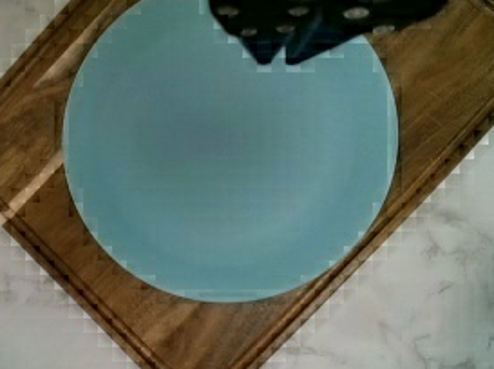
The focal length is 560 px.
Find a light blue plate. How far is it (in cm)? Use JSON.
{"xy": [232, 156], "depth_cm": 44.1}
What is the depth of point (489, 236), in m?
0.43
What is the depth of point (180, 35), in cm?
45.0
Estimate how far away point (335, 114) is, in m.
0.43
